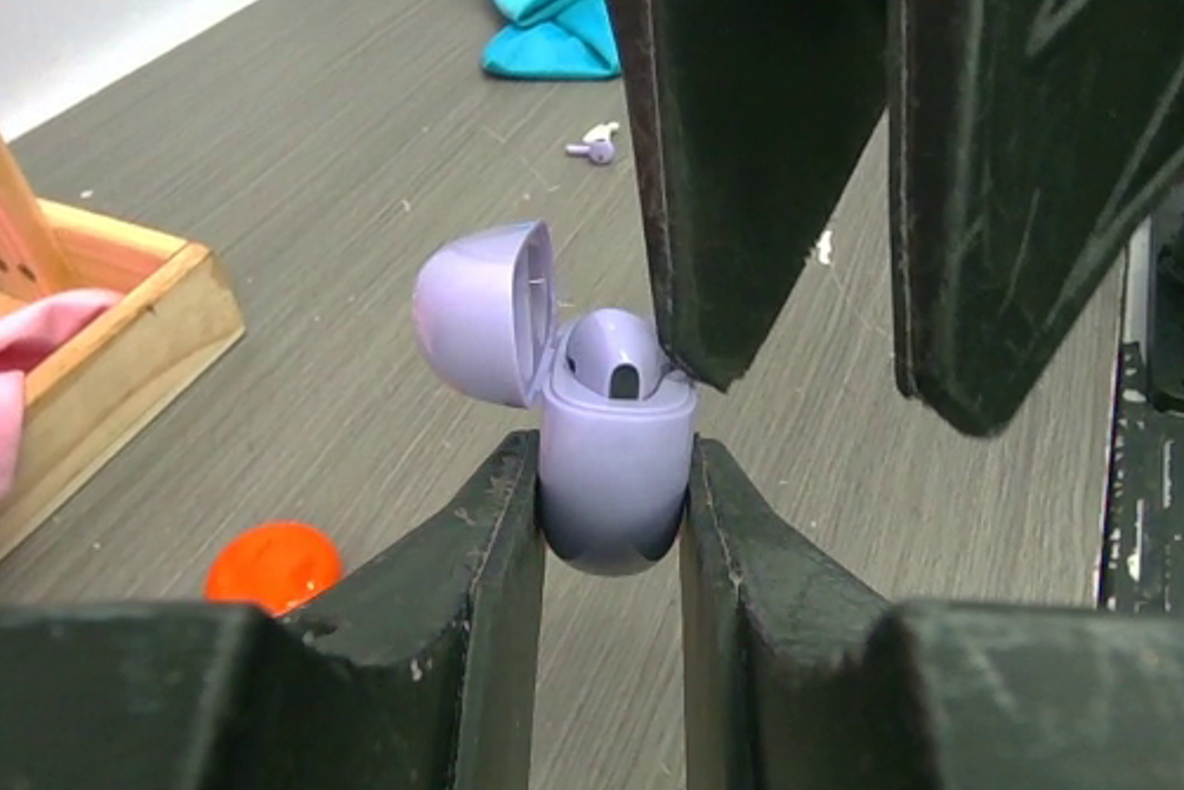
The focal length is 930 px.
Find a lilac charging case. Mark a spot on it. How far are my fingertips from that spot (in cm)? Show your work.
Where the fingertips would meet: at (604, 454), depth ≈ 14.9 cm
Lilac charging case: at (614, 404), depth ≈ 11.3 cm
Forward = object depth − fingertip depth = 11.3 − 14.9 = -3.6 cm
Right of the fingertips ≈ 0.2 cm
Down from the fingertips ≈ -1.0 cm
Straight-line distance = √(forward² + right² + down²) = √((-3.6)² + 0.2² + (-1.0)²) = 3.7 cm
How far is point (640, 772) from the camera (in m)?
0.301
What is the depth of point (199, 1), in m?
0.777
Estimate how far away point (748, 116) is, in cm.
12.2
